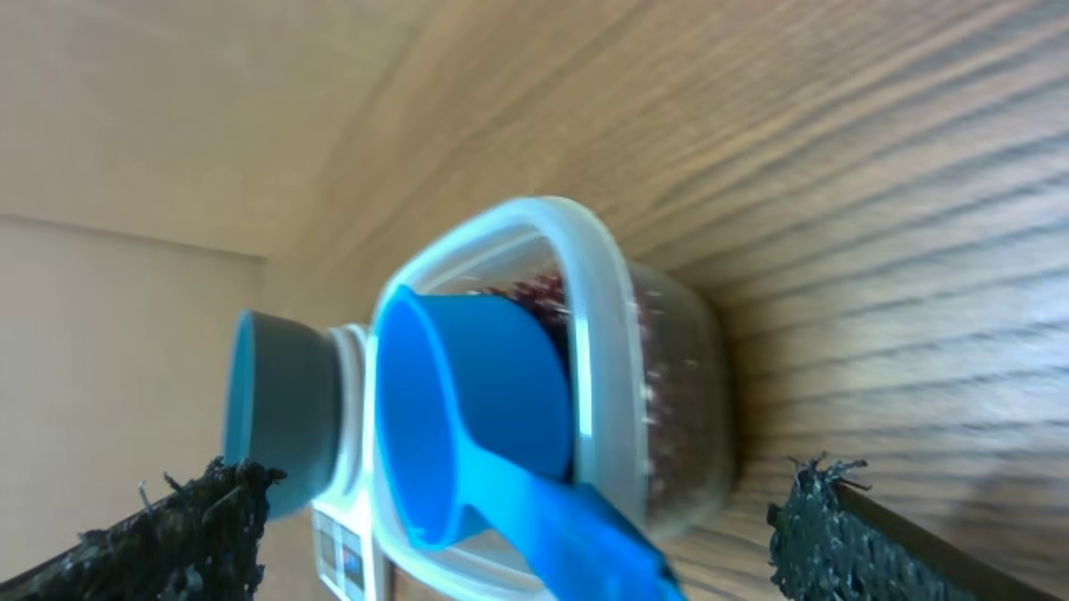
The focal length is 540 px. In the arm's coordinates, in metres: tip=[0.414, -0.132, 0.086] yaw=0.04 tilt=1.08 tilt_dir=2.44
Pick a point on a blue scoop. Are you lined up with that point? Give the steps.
Blue scoop: at (473, 424)
Where the gripper would land if lowered vertically: (592, 490)
Error right in the image ≈ -0.049 m
Error up in the image ≈ 0.011 m
Image right, in the arm's axes = (cos(yaw), sin(yaw)) = (cos(0.04), sin(0.04)) = (0.999, 0.040)
Image up, in the arm's axes = (-sin(yaw), cos(yaw)) = (-0.040, 0.999)
Move = error right · image right + error up · image up = -0.049 · (0.999, 0.040) + 0.011 · (-0.040, 0.999) = (-0.049, 0.009) m
New position = tip + move = (0.414, -0.132) + (-0.049, 0.009) = (0.365, -0.123) m
Distance to move = √((-0.049)² + 0.009²) = 0.050 m
Lined up (within 0.02 m)? 0.050 ≥ 0.02, so no
